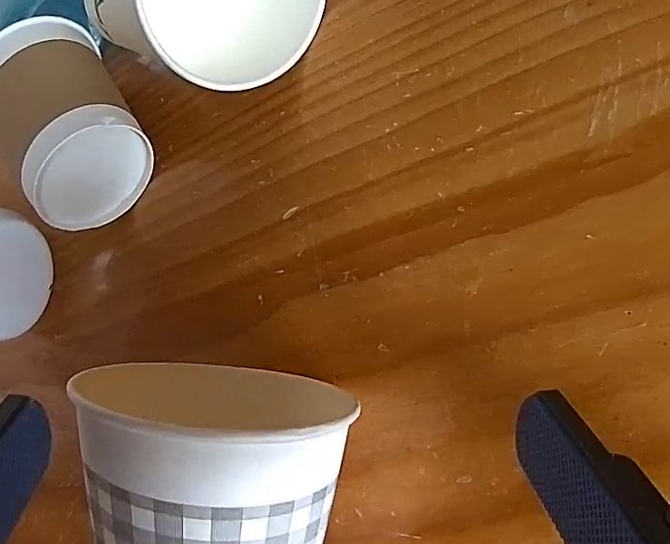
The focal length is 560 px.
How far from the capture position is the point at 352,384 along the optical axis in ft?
0.51

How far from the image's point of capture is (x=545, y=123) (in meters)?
0.14

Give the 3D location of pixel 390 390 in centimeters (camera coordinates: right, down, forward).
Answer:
(1.5, 3.2, 14.9)

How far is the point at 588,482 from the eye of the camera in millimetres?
82

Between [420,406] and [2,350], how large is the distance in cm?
24.4

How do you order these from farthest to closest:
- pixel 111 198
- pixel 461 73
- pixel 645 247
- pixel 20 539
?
pixel 20 539
pixel 111 198
pixel 461 73
pixel 645 247

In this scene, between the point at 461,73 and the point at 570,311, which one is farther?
the point at 461,73

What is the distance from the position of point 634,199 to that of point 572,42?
0.05 meters

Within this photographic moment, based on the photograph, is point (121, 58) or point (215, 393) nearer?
point (215, 393)

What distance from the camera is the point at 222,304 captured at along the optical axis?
187 millimetres

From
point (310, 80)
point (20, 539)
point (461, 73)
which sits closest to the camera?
point (461, 73)

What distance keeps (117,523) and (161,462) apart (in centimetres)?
2.3

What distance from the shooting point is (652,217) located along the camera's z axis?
0.390ft

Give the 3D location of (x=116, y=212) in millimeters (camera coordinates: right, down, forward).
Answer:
(-90, -24, 218)

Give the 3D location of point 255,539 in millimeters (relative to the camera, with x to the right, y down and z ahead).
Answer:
(-15, 55, 106)

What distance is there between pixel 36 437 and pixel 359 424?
0.284 feet

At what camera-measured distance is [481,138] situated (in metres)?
0.15

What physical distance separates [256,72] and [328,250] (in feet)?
0.21

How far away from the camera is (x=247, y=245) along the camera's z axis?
185mm

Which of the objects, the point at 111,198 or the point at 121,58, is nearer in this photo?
the point at 111,198

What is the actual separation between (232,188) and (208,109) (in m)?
0.04

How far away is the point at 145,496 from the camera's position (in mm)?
102

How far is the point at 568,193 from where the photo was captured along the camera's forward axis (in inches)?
5.17
